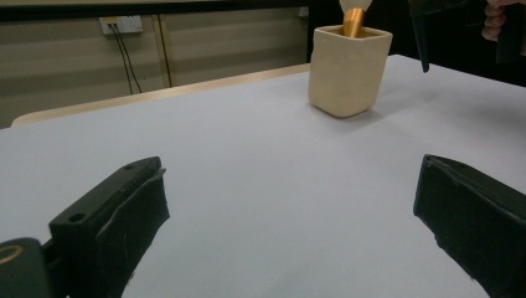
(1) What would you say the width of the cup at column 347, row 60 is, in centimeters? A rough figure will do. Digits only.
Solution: 10
